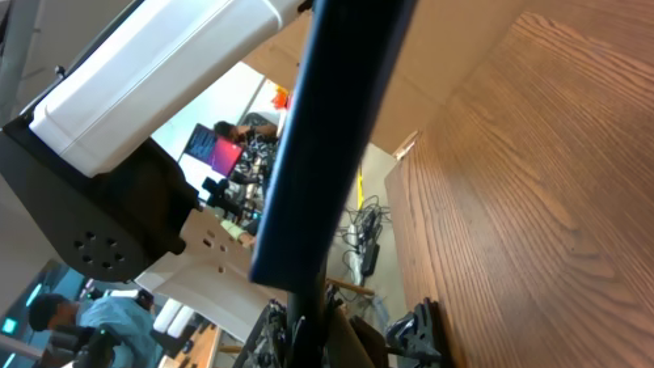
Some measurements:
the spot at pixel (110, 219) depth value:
27.1 cm
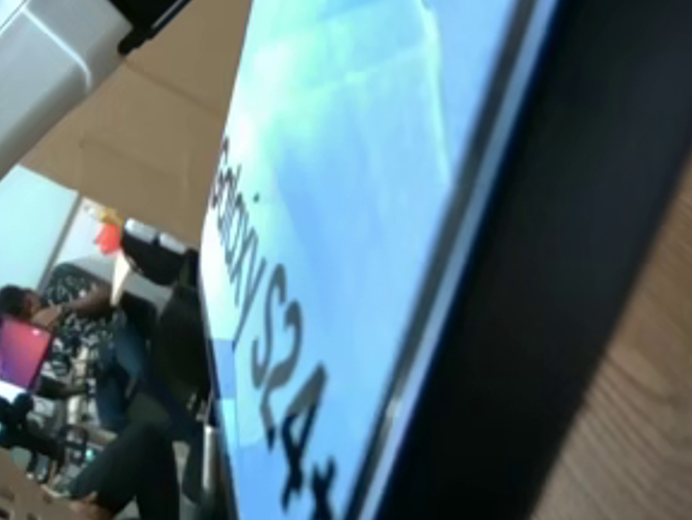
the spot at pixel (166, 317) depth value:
332.9 cm
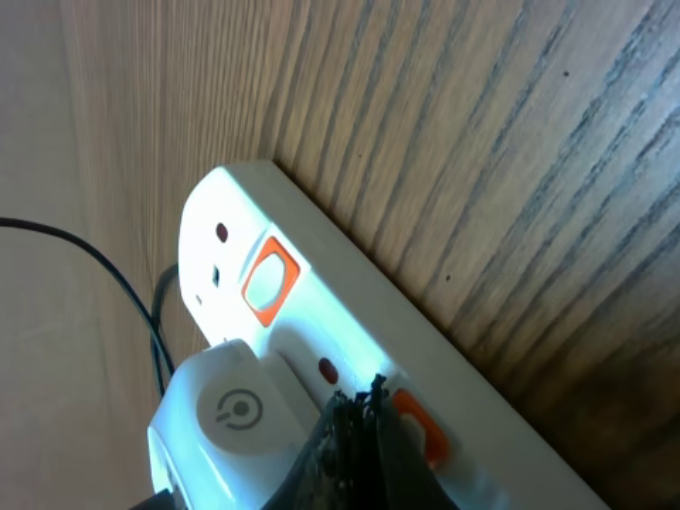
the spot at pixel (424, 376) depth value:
10.1 cm
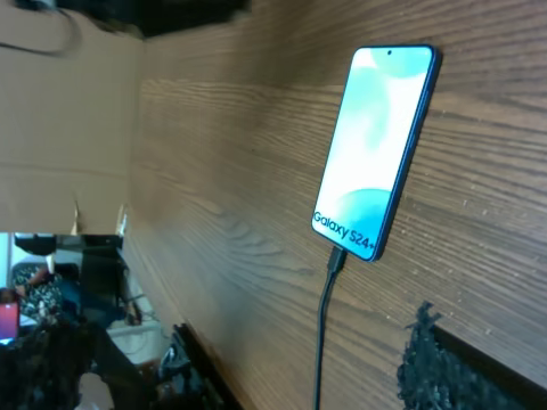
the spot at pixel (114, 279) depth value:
310.3 cm
